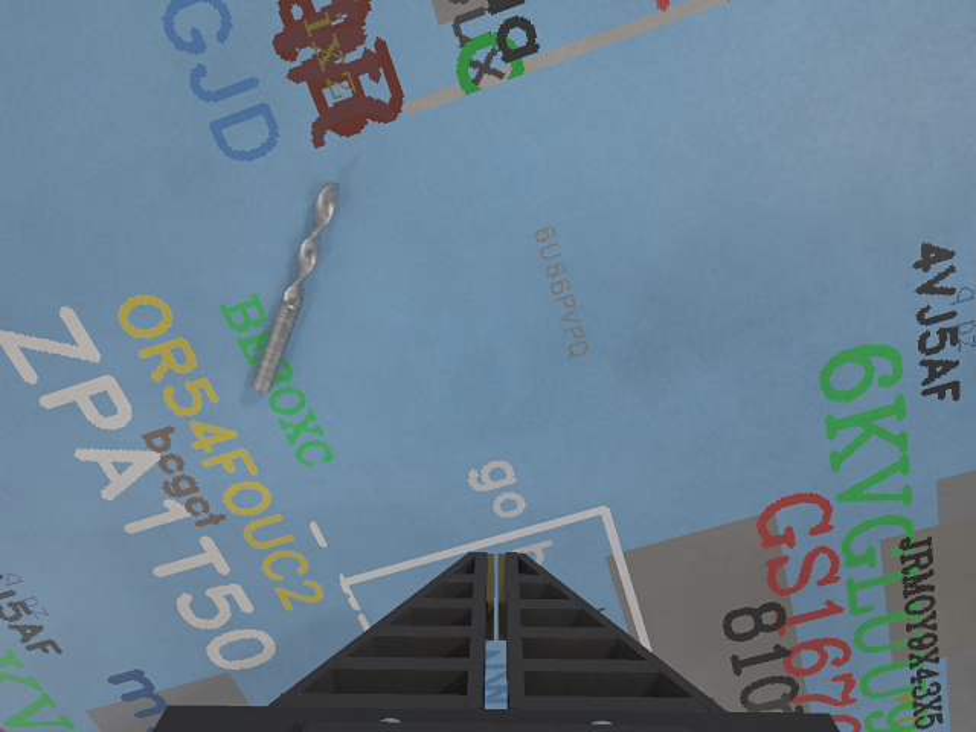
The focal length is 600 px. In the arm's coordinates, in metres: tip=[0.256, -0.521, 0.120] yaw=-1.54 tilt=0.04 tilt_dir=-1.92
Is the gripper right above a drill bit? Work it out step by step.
Drill bit: pixel (295, 292)
Spot straight below the gripper: (492, 487)
Offset right in the picture ~ -0.051 m
Offset up in the picture ~ 0.062 m
Picture right, in the arm's axes = (cos(yaw), sin(yaw)) = (cos(-1.54), sin(-1.54)) = (0.031, -1.000)
Picture up, in the arm's axes = (-sin(yaw), cos(yaw)) = (1.000, 0.031)
Move = offset right * picture right + offset up * picture up = -0.051 * (0.031, -1.000) + 0.062 * (1.000, 0.031) = (0.060, 0.053) m
Target = tip + move = (0.256, -0.521) + (0.060, 0.053) = (0.316, -0.468) m
Length of the move = sqrt(0.060**2 + 0.053**2) = 0.080 m
Lined up (within 0.02 m)? 0.080 >= 0.02, so no
